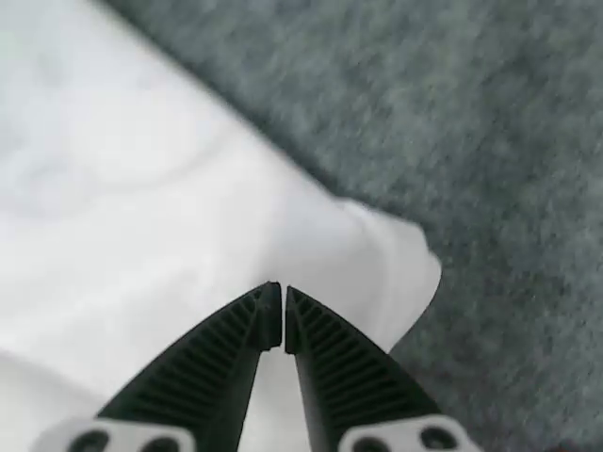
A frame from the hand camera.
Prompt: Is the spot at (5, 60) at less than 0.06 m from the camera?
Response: Nope.

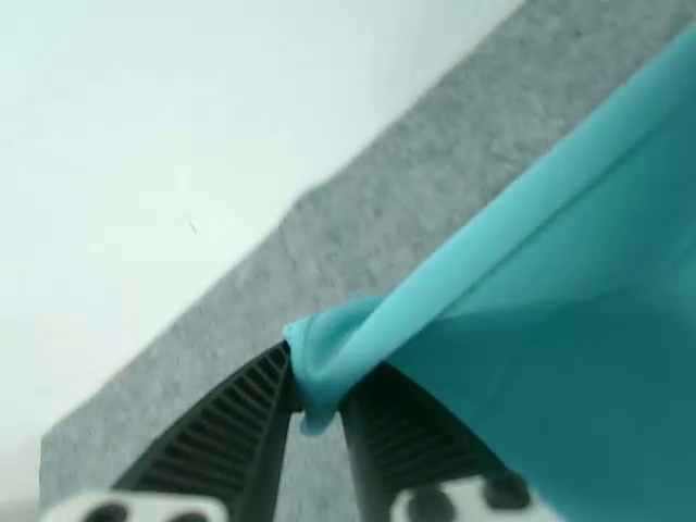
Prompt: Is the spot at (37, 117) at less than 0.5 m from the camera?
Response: Yep.

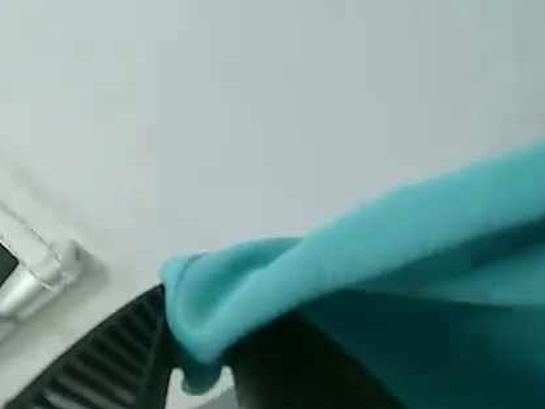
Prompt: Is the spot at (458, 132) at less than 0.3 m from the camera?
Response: Nope.

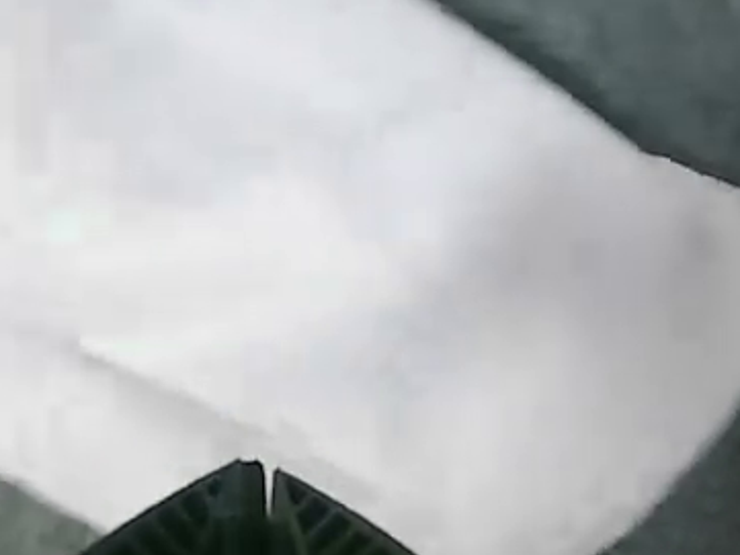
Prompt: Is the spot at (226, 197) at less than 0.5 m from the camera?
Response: Yep.

